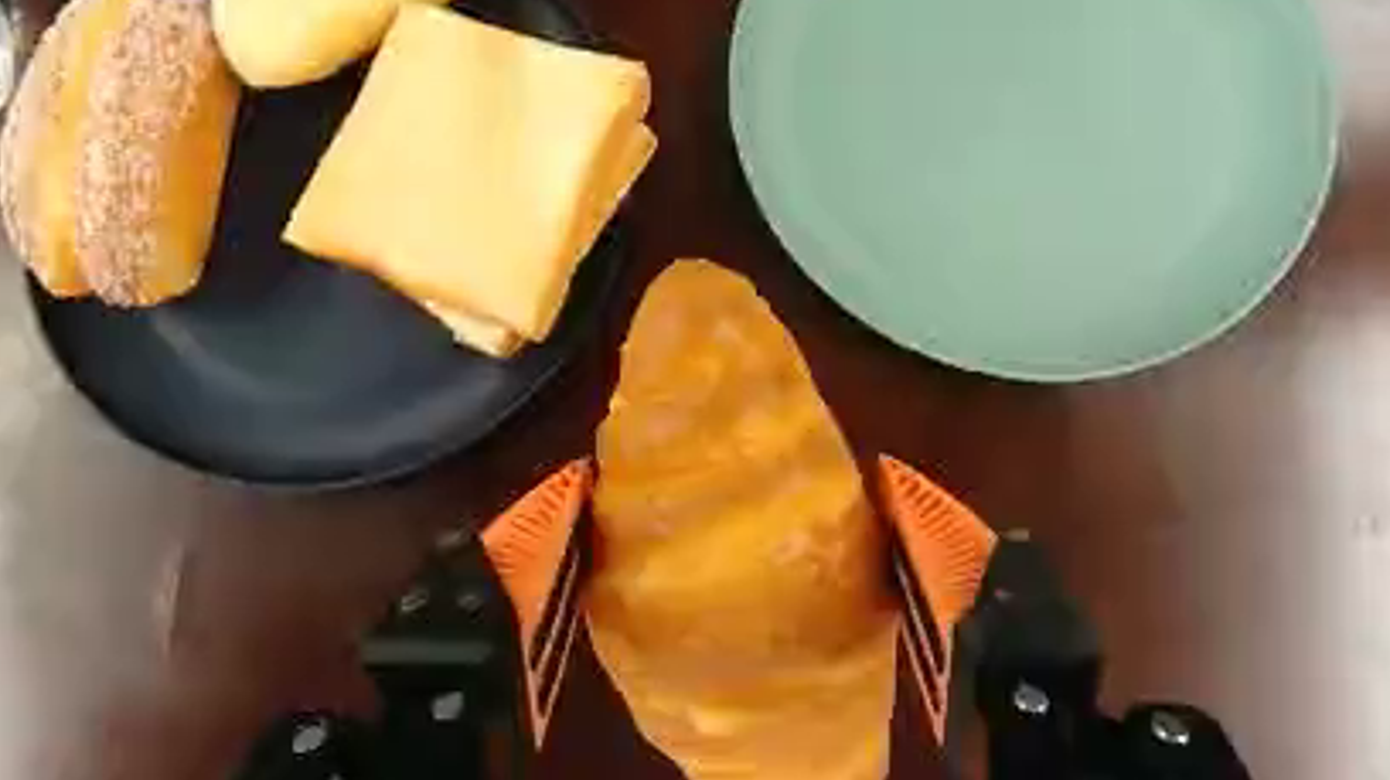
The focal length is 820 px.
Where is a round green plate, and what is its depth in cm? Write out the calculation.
Location: (1037, 110)
Edge pixels: (730, 100), (1333, 100)
Apparent size = 1333 - 730 = 603 px
Physical size ≈ 25.6 cm
Depth = focal length × physical size / apparent size = 820 × 25.6 / 603 = 34.8 cm
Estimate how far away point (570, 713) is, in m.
0.315
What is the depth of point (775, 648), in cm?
15.5
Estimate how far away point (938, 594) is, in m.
0.146
